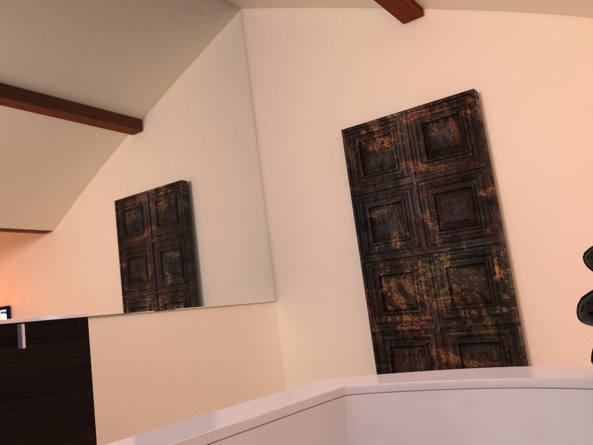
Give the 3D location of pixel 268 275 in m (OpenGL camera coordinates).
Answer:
(-0.15, -0.28, -2.90)

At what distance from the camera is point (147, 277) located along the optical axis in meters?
2.26

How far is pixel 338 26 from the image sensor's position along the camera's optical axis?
2.85 meters

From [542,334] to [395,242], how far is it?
0.70 metres

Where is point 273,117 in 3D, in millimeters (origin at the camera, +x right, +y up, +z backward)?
(-124, 567, -3031)

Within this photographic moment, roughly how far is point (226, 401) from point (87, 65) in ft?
5.13

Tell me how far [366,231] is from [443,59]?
0.84m

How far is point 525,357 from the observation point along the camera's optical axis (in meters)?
2.15

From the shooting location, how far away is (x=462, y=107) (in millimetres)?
2367

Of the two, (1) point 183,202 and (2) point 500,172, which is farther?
(1) point 183,202

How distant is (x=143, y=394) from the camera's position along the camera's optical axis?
7.08ft

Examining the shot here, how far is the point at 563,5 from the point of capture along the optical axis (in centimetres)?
214

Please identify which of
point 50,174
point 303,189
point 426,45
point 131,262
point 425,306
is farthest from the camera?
point 303,189

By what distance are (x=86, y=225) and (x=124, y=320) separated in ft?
1.28

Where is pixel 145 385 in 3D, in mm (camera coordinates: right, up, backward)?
(-596, -642, -2172)

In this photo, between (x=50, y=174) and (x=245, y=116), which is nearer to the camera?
(x=50, y=174)

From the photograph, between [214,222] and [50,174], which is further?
[214,222]

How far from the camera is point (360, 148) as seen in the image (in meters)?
2.64

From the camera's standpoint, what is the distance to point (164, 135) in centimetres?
252

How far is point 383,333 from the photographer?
8.18ft

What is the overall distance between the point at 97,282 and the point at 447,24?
1846mm

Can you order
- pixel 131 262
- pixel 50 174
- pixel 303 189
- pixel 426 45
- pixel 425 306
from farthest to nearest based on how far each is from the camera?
pixel 303 189 → pixel 426 45 → pixel 425 306 → pixel 131 262 → pixel 50 174

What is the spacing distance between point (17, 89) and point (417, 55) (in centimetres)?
168
